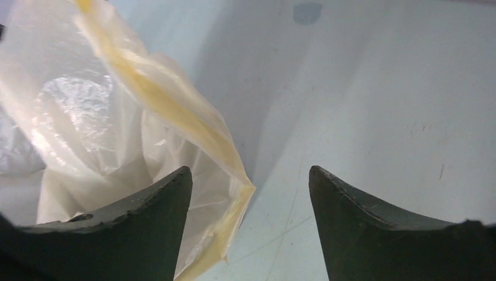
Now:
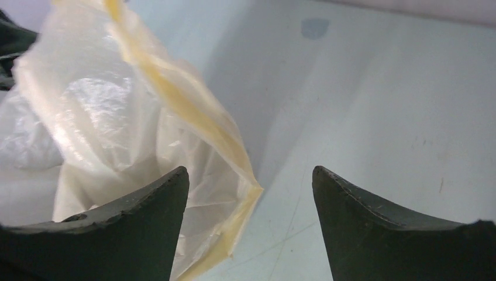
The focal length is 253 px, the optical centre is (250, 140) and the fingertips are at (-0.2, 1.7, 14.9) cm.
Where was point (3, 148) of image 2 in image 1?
out of view
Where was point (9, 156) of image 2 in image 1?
out of view
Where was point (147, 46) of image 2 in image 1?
[120, 40]
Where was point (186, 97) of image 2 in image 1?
[168, 94]
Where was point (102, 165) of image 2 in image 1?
[87, 170]
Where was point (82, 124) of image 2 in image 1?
[62, 128]
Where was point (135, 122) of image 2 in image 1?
[119, 121]
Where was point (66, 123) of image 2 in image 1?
[44, 127]
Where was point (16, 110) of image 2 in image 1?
out of view
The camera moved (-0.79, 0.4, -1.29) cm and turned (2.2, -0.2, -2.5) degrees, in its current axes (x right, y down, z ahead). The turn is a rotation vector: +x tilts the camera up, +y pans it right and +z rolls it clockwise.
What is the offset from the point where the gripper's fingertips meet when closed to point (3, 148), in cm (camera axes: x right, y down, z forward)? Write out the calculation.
Same point in image 1: out of view, so can't triangulate
Depth ~ 25.1 cm
Right of the camera ~ -24.8 cm
Down from the camera ~ 0.8 cm
From the fingertips = (right, down, depth) - fingertips = (-24.8, 0.8, 25.1) - (-0.2, 1.7, 14.9) = (-24.6, -0.9, 10.2) cm
Between the fingers? no
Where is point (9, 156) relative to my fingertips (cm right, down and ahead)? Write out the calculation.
Same point in image 1: out of view, so can't triangulate
Depth ~ 25.4 cm
Right of the camera ~ -24.5 cm
Down from the camera ~ 1.6 cm
From the fingertips = (right, down, depth) - fingertips = (-24.5, 1.6, 25.4) - (-0.2, 1.7, 14.9) = (-24.3, -0.1, 10.5) cm
Between the fingers? no
